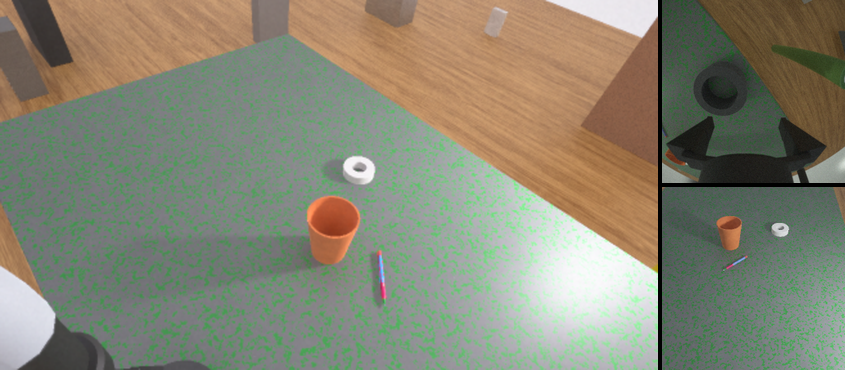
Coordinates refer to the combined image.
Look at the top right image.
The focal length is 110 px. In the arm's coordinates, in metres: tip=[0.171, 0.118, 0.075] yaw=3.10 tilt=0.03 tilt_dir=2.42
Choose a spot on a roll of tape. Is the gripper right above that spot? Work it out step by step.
Roll of tape: at (715, 101)
Going straight down, the gripper lands at: (745, 88)
Offset right in the image ≈ -0.072 m
Offset up in the image ≈ -0.045 m
Image right, in the arm's axes = (cos(yaw), sin(yaw)) = (cos(3.10), sin(3.10)) = (-0.999, 0.042)
Image up, in the arm's axes = (-sin(yaw), cos(yaw)) = (-0.042, -0.999)
Move = offset right · image right + offset up · image up = -0.072 · (-0.999, 0.042) + (-0.045) · (-0.042, -0.999) = (0.074, 0.042) m
Goal = tip + move = (0.171, 0.118) + (0.074, 0.042) = (0.245, 0.160) m
Distance to move = √(0.074² + 0.042²) = 0.085 m
Lined up (within 0.02 m)? 0.085 ≥ 0.02, so no
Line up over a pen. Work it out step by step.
Pen: at (662, 129)
Going straight down, the gripper lands at: (745, 88)
Offset right in the image ≈ -0.348 m
Offset up in the image ≈ -0.202 m
Image right, in the arm's axes = (cos(yaw), sin(yaw)) = (cos(3.10), sin(3.10)) = (-0.999, 0.042)
Image up, in the arm's axes = (-sin(yaw), cos(yaw)) = (-0.042, -0.999)
Move = offset right · image right + offset up · image up = -0.348 · (-0.999, 0.042) + (-0.202) · (-0.042, -0.999) = (0.356, 0.187) m
Goal = tip + move = (0.171, 0.118) + (0.356, 0.187) = (0.527, 0.305) m
Distance to move = √(0.356² + 0.187²) = 0.402 m
Lined up before the move (within 0.02 m)? 0.402 ≥ 0.02, so no
